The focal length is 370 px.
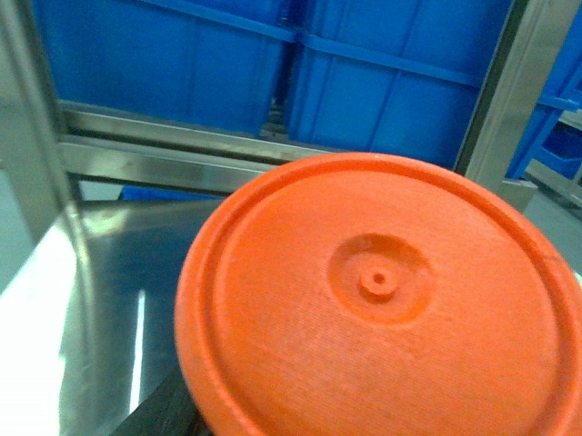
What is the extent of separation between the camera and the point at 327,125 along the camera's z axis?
1.917ft

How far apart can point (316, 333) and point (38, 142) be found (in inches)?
19.55

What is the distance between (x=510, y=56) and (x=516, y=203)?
0.30 meters

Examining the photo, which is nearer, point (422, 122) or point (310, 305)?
point (310, 305)

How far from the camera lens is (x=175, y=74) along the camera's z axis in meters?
0.55

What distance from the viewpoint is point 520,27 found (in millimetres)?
460

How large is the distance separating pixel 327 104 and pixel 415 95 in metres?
0.14

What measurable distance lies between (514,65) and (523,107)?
6.3cm

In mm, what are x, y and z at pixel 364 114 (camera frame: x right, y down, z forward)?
(107, -177, 580)

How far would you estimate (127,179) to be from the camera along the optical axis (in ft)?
1.64

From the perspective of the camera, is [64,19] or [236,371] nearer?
[236,371]

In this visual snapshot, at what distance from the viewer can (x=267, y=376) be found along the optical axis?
0.222 feet

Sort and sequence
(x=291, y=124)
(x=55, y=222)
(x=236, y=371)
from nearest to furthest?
(x=236, y=371) < (x=55, y=222) < (x=291, y=124)

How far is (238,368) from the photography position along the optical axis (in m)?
0.07

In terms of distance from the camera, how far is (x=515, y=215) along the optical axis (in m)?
0.07

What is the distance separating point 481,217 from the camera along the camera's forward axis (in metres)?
0.07

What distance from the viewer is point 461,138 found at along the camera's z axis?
2.012ft

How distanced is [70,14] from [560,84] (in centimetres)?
75.0

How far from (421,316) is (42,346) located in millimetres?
337

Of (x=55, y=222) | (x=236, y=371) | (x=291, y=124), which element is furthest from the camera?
(x=291, y=124)

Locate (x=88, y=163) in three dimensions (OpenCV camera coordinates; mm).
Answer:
(-271, -83, 478)

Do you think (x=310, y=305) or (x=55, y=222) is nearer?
(x=310, y=305)

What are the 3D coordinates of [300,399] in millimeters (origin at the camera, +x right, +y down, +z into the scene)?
(1, 31, 66)
